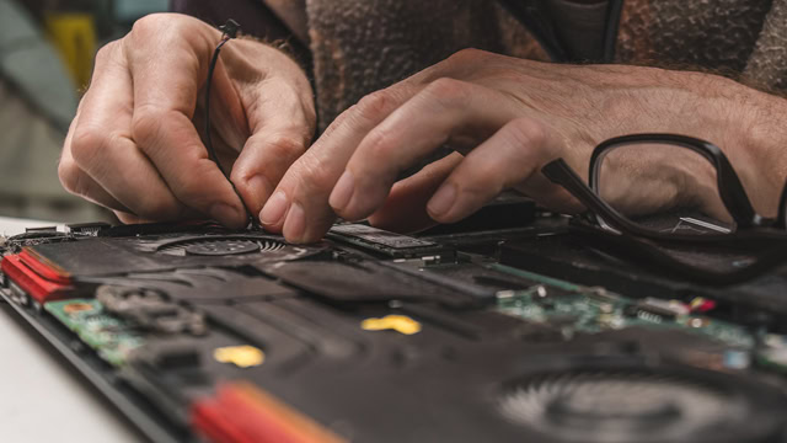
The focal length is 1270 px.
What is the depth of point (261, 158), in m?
0.472
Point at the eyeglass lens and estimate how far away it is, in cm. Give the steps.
Position in the image: (662, 188)
Edges: (597, 163), (731, 217)
Size in pixels = sqrt((731 - 597)^2 + (217 - 163)^2) = 144 px
Actual size ≈ 4.9 cm
Depth = focal length * actual size / size in pixels = 1270 * 4.9 / 144 = 43.2 cm
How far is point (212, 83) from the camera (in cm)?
52.9
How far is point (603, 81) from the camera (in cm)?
46.6
